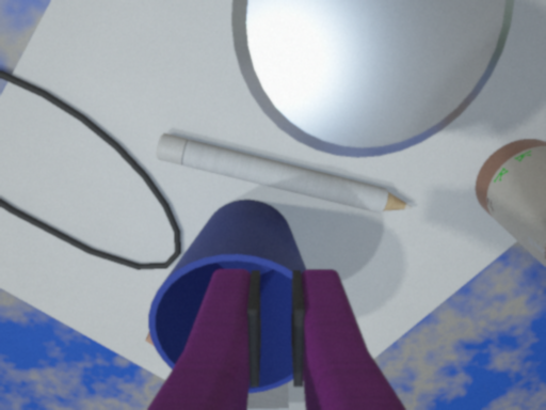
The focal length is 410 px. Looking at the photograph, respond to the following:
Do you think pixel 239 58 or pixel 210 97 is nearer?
pixel 239 58

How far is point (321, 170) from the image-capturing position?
9.37 inches

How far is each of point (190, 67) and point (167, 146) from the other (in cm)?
4.2

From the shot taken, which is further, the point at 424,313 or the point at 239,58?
the point at 424,313

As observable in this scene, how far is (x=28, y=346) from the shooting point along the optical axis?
0.298 m

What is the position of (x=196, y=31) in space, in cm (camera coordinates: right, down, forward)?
(-3.8, -8.7, 20.8)

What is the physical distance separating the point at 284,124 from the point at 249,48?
2.0 centimetres

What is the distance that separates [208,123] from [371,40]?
144mm

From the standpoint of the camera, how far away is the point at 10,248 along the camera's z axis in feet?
0.856

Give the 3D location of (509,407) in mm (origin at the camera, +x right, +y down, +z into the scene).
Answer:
(182, 156, 320)

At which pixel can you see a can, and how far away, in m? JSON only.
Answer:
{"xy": [367, 66], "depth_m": 0.098}

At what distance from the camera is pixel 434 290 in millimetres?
272

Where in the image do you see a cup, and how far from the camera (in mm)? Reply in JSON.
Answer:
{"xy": [241, 241], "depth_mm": 180}

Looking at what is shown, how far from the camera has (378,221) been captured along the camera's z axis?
0.251 metres

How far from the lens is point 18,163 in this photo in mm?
238

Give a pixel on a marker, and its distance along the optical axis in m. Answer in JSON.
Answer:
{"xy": [276, 174], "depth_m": 0.224}

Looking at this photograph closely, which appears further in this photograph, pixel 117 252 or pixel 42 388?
pixel 42 388

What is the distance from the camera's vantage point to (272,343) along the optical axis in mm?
215

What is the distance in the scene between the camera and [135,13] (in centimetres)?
20.5

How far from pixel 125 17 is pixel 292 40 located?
145mm
